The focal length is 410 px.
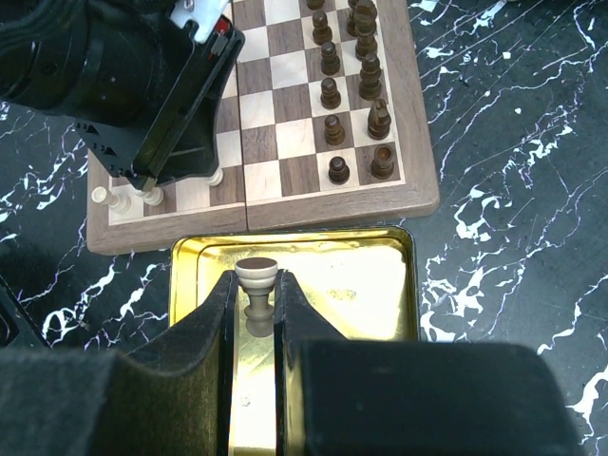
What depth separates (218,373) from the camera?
68 mm

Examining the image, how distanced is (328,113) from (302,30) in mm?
79

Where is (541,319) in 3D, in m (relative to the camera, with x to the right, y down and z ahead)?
(0.167, 0.065, 0.297)

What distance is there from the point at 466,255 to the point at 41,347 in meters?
0.371

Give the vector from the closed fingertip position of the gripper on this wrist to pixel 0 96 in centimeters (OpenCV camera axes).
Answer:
(-10.2, -7.0, 0.4)

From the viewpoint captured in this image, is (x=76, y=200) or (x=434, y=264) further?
(x=76, y=200)

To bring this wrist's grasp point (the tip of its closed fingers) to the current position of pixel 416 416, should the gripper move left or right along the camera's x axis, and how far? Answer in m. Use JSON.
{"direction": "right", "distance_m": 0.025}

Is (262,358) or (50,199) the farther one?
(50,199)

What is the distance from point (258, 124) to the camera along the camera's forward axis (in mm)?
333

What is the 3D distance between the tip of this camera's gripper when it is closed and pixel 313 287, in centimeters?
17.7

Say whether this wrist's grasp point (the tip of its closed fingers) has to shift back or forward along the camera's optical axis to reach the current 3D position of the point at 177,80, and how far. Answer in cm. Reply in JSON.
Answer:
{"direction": "forward", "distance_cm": 4.6}

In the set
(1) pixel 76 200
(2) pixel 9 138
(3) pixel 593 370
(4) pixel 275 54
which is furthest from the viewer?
(2) pixel 9 138

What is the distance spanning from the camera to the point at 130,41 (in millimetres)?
177

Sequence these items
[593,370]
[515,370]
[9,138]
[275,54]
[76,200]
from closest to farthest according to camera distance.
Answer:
1. [515,370]
2. [593,370]
3. [275,54]
4. [76,200]
5. [9,138]

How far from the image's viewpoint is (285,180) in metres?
0.320

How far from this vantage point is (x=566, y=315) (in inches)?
11.60

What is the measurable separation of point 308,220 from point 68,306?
0.763ft

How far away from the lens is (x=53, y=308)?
35.9 cm

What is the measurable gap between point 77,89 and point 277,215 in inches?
6.78

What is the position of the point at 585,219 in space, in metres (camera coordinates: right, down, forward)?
(0.202, -0.006, 0.305)

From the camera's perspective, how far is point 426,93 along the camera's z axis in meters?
0.343

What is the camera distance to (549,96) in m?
0.327

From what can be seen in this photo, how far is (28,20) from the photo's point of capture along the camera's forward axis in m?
0.139

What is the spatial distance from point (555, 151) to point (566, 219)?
53mm

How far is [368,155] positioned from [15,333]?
1.155ft

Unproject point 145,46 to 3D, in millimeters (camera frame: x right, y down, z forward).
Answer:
(-73, -84, 186)
